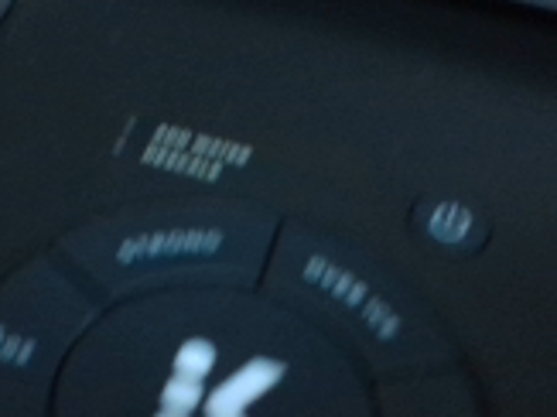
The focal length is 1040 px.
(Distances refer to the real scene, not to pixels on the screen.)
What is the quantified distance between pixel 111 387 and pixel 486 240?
0.201 feet

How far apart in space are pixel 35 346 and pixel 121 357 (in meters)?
0.012

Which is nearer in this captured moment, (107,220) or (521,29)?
(107,220)

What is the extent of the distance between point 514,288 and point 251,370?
0.139 ft

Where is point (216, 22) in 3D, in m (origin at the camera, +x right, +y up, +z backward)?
(-0.011, 0.032, -0.181)

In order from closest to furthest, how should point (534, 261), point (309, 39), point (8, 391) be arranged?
point (8, 391) < point (534, 261) < point (309, 39)

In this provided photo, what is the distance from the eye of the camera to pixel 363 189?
6.42 inches

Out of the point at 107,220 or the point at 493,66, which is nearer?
the point at 107,220

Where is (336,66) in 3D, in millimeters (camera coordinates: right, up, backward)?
(10, 24, -178)

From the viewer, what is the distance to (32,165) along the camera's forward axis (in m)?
0.159

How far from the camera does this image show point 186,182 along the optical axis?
15.9 centimetres

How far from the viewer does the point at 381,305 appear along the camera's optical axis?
15.0 centimetres

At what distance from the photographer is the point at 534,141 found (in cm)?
17.4

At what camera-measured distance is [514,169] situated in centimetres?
17.0

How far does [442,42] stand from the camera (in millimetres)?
184

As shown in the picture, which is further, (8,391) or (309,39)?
(309,39)

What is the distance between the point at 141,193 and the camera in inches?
6.20

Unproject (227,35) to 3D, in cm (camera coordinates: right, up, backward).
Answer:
(-0.9, 2.9, -17.9)

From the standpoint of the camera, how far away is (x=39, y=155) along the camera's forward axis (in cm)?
16.0

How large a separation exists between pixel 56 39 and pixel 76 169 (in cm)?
2.8

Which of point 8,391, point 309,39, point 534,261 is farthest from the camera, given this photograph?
point 309,39

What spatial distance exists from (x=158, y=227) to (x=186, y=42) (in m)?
0.039
